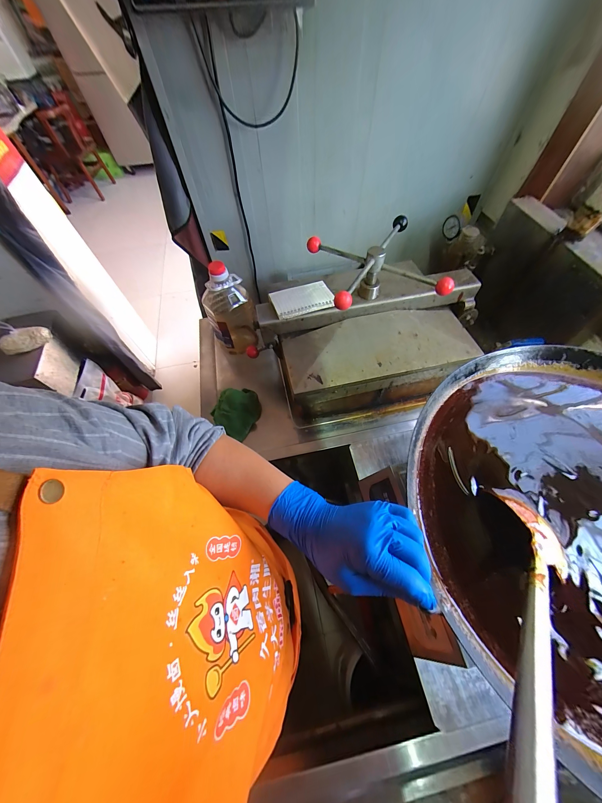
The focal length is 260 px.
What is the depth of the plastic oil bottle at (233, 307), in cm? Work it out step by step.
Endpoints: (209, 264), (247, 349)
Real size ≈ 26.9 cm
Size in the image = sqrt((247 - 209)^2 + (349 - 264)^2) = 93 px
Depth = focal length * real size / size in the image = 260 * 26.9 / 93 = 75.2 cm
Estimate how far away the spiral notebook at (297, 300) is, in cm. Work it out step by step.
Endpoints: (273, 307), (332, 292)
Real size ≈ 14.5 cm
Size in the image = sqrt((332 - 273)^2 + (307 - 292)^2) = 61 px
Depth = focal length * real size / size in the image = 260 * 14.5 / 61 = 61.8 cm
